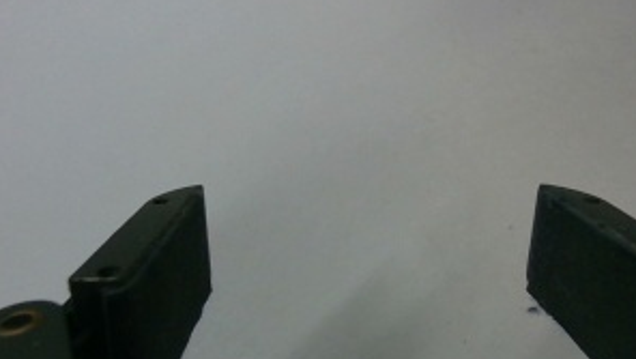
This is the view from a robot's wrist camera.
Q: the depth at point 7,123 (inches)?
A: ~8.5 inches
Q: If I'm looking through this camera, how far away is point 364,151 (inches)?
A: ~7.1 inches
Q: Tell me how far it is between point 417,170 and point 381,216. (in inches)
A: ~0.9 inches
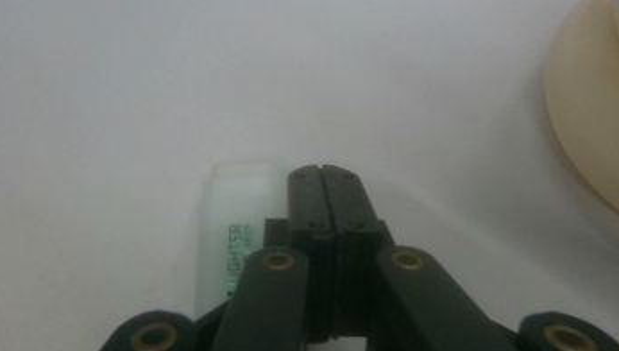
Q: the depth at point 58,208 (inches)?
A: ~5.0 inches
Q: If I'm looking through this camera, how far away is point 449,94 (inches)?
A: ~5.7 inches
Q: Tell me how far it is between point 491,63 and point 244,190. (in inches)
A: ~4.2 inches
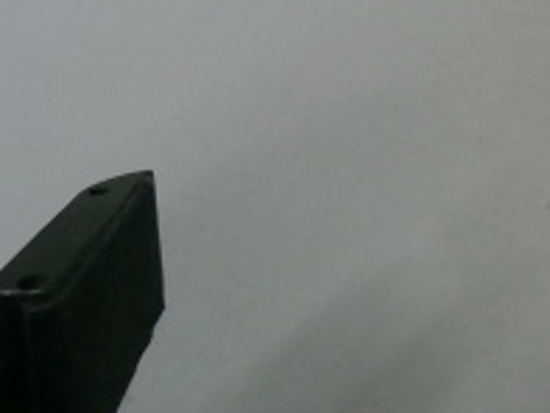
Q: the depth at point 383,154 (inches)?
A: ~6.5 inches
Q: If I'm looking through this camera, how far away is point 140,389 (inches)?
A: ~5.5 inches
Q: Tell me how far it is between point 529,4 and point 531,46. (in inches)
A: ~0.8 inches
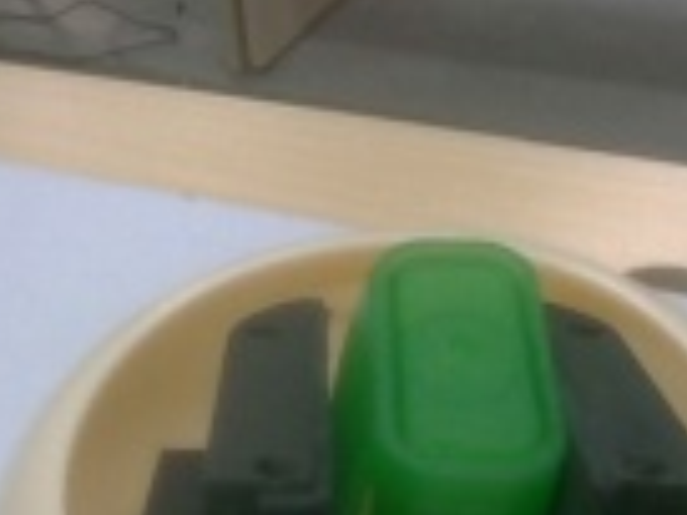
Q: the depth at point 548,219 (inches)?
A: ~14.1 inches
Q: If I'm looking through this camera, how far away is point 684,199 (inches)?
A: ~14.3 inches
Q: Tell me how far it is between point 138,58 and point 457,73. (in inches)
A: ~20.8 inches
